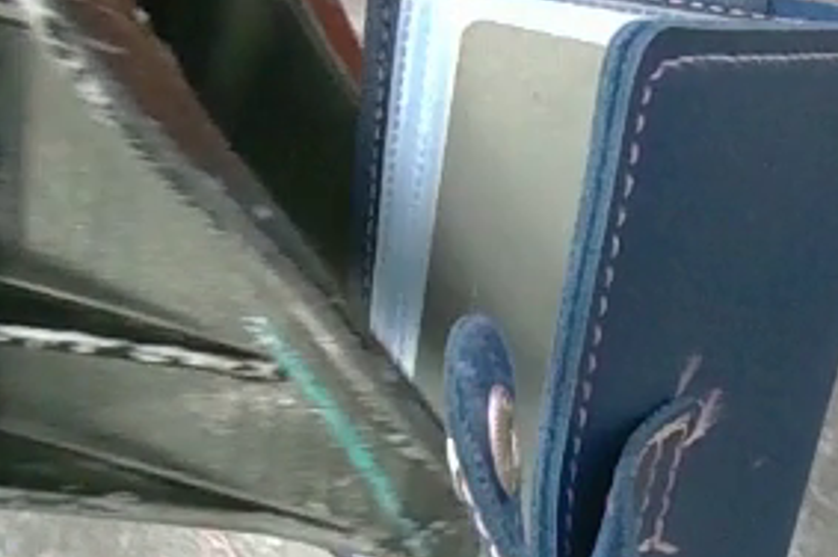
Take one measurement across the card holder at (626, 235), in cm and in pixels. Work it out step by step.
Real span ≈ 5.9 cm
Edge pixels: (367, 300), (832, 377)
Span in the image = √((832 − 367)² + (377 − 300)²) = 471 px
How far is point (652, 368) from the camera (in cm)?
13.3
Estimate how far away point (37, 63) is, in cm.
14.7
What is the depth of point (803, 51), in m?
0.134
